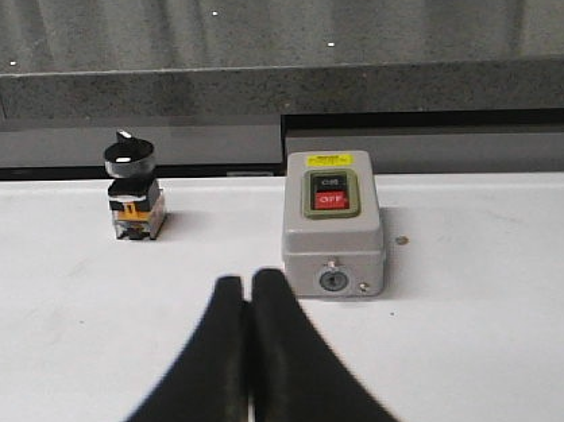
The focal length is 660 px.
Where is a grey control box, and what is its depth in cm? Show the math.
Pixel: (333, 251)
Opposite edges: (284, 224), (381, 224)
Size in the image = 381 - 284 = 97 px
Physical size ≈ 5.5 cm
Distance from the camera = focal length * physical size / size in the image = 660 * 5.5 / 97 = 37.4 cm
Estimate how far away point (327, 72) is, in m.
0.49
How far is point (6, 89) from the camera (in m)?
0.52
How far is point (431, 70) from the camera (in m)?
0.48
